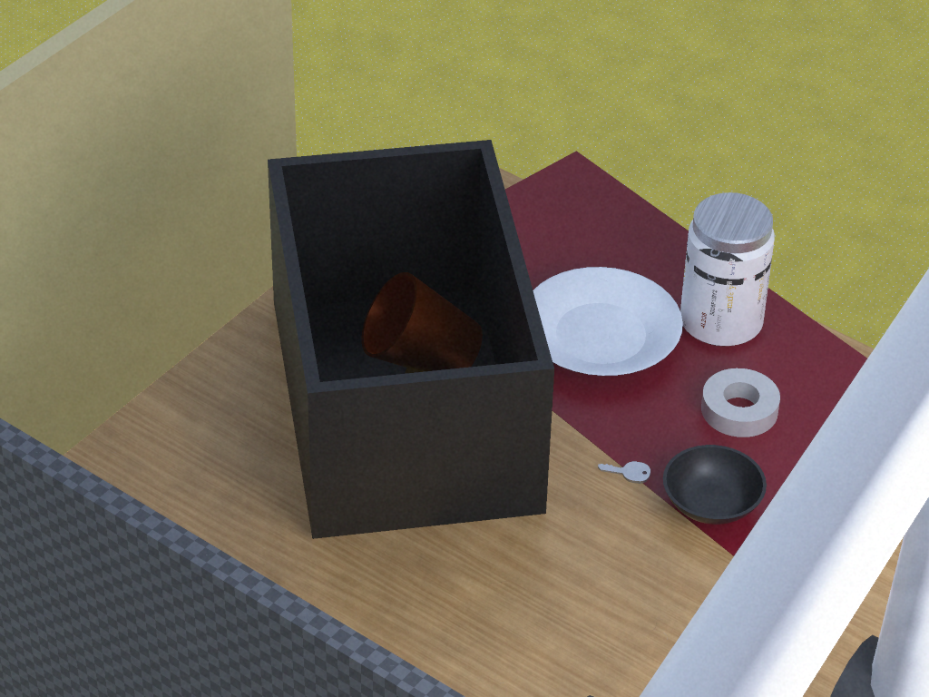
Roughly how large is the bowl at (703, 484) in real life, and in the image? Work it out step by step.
Actual span ≈ 8.6 cm
Edge pixels: (664, 484), (766, 484)
Span in the image = 766 − 664 = 102 px
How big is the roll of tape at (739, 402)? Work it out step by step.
Actual span ≈ 6.8 cm
Edge pixels: (702, 397), (778, 408)
Span in the image = √((778 − 702)² + (408 − 397)²) = 77 px
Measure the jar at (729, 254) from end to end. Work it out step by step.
Actual span ≈ 14.1 cm
Edge pixels: (719, 345), (736, 193)
Span in the image = √((736 − 719)² + (345 − 193)²) = 153 px
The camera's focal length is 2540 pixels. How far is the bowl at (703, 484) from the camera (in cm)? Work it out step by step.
Depth = focal length × actual span ÷ span in the image = 2540 × 8.6 ÷ 102 = 214.2 cm
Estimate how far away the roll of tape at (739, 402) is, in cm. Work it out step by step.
Depth = focal length × actual span ÷ span in the image = 2540 × 6.8 ÷ 77 = 224.3 cm
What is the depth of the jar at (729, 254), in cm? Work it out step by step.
Depth = focal length × actual span ÷ span in the image = 2540 × 14.1 ÷ 153 = 234.1 cm
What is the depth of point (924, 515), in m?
1.676
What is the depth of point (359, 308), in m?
2.344
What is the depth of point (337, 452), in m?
2.070
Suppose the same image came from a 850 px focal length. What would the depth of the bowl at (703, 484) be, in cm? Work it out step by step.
Depth = focal length × actual span ÷ span in the image = 850 × 8.6 ÷ 102 = 71.7 cm
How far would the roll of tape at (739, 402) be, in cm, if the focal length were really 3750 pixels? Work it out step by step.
Depth = focal length × actual span ÷ span in the image = 3750 × 6.8 ÷ 77 = 331.2 cm
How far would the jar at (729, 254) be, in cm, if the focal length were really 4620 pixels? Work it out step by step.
Depth = focal length × actual span ÷ span in the image = 4620 × 14.1 ÷ 153 = 425.8 cm
